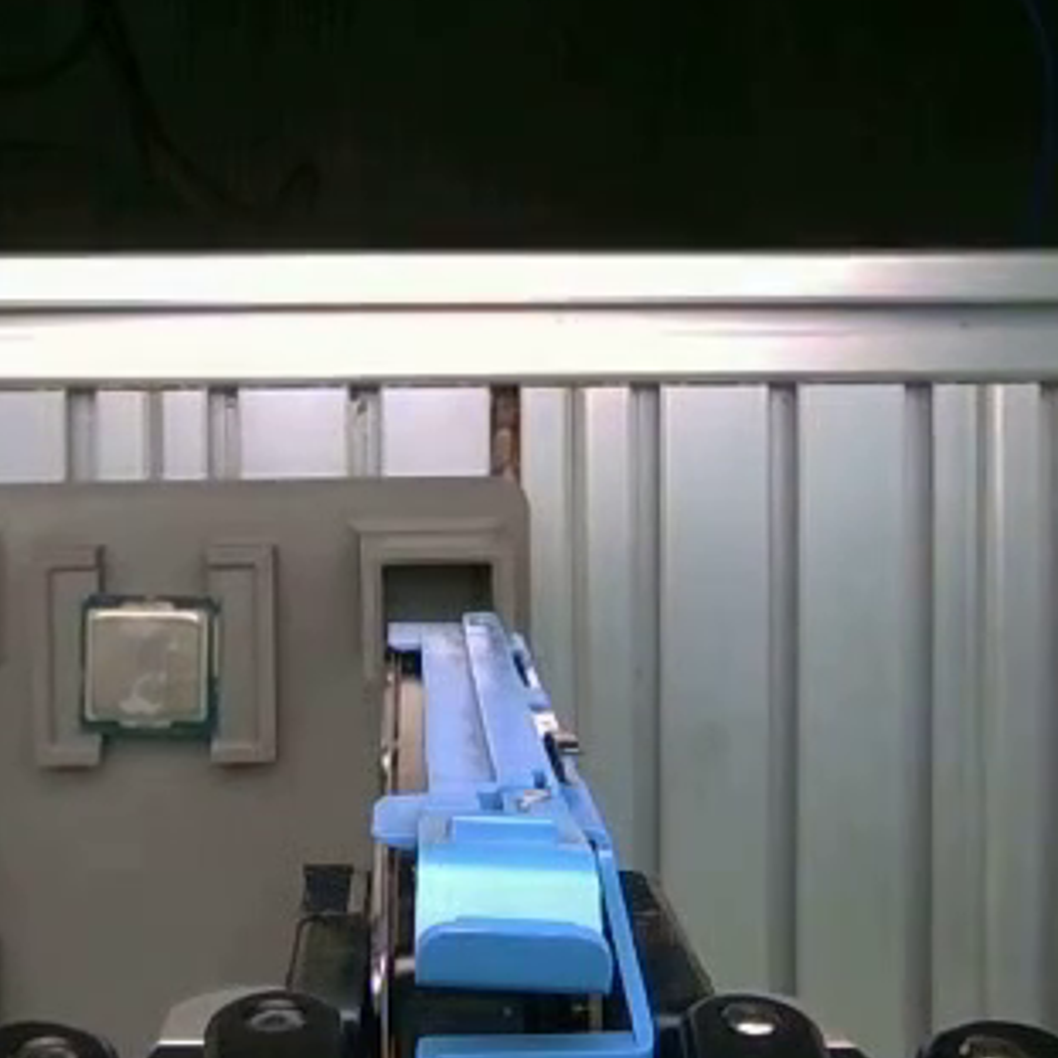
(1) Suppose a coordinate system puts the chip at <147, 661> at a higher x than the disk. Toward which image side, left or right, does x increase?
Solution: left
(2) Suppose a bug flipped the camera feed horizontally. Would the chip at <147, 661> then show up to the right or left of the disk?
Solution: right
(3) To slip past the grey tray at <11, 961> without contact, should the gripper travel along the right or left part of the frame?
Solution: right
